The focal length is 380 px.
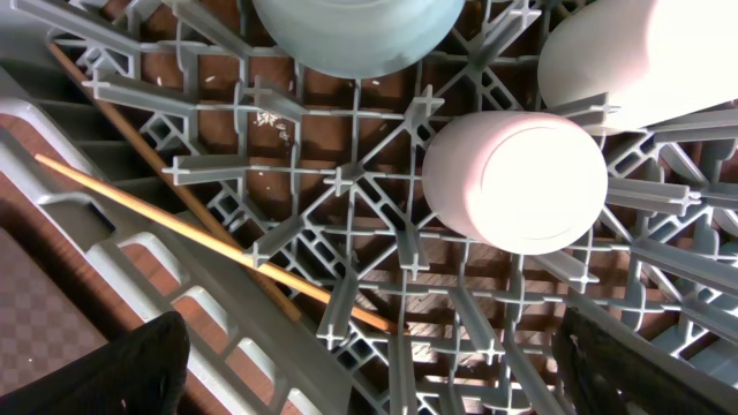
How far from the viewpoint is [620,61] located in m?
0.149

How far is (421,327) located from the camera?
270mm

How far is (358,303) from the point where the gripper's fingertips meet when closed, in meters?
0.171

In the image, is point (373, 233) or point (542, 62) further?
point (373, 233)

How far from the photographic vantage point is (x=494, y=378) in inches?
10.58

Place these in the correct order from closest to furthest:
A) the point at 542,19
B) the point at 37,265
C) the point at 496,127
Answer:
the point at 496,127, the point at 542,19, the point at 37,265

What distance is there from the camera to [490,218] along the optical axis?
14.8cm

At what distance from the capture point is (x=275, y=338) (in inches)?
8.88

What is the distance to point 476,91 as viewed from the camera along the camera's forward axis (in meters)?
0.229

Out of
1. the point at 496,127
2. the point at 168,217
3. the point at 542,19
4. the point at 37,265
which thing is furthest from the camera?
the point at 37,265

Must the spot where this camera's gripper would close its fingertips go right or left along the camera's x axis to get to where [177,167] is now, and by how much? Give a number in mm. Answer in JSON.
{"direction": "left", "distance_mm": 87}

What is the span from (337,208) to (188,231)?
0.094m

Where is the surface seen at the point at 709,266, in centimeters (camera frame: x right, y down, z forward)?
(17.5, 3.1, 18.8)

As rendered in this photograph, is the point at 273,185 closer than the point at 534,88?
No

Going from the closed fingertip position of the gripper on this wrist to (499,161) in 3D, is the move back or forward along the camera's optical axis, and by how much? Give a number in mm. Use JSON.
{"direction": "forward", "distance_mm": 49}

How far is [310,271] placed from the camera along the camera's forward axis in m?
0.258

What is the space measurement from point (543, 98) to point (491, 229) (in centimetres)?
10.8

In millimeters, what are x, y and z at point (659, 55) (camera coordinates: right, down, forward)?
(112, -57, 141)

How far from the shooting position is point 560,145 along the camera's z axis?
14.2 centimetres

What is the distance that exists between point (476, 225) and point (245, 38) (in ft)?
0.600

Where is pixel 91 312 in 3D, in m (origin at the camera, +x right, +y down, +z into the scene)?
(-0.209, 0.082, 0.282)

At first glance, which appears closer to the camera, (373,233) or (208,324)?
(373,233)

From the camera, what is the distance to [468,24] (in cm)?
23.3

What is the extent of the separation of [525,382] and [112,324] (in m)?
0.293

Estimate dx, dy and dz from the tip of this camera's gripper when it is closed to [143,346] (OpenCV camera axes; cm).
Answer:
(-4.4, -0.7, -2.0)

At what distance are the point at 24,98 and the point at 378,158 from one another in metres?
0.200

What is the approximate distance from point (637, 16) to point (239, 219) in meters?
0.235
